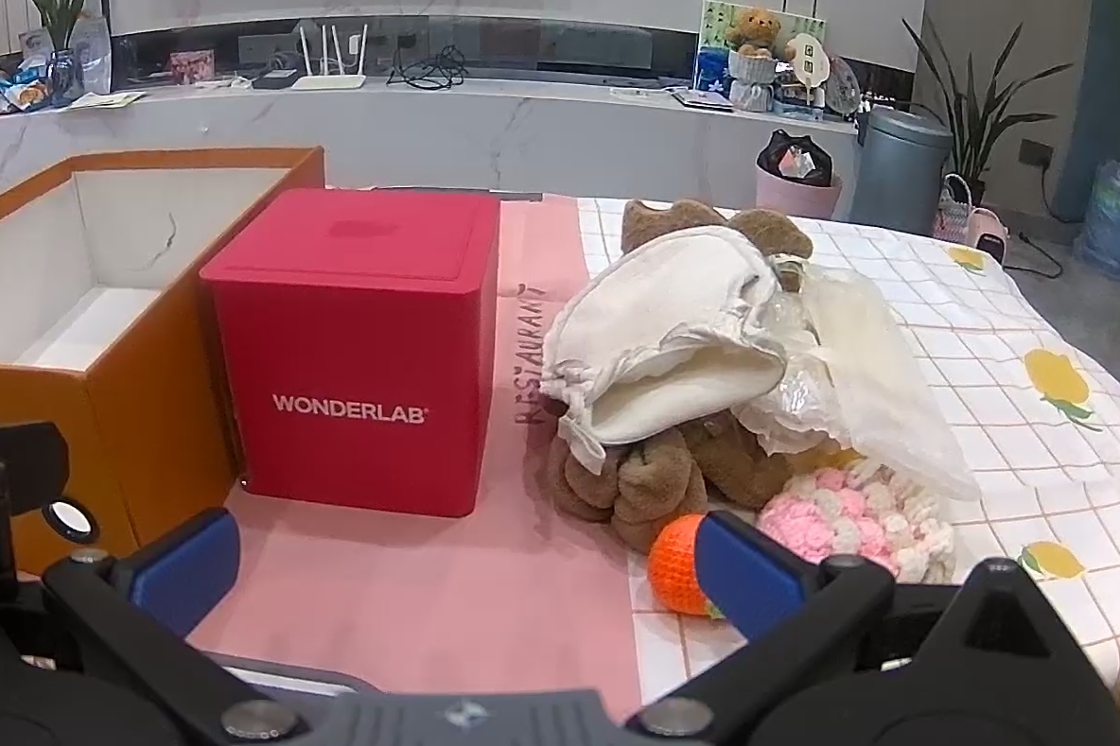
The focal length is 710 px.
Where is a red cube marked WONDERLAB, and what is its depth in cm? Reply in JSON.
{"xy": [357, 303], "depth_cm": 26.7}
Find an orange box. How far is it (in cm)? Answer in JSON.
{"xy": [57, 303], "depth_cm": 45.9}
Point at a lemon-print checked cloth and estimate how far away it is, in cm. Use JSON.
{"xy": [1050, 504], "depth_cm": 30.5}
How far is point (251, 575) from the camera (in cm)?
28.0
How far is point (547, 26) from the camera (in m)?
1.823
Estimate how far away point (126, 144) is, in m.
1.801
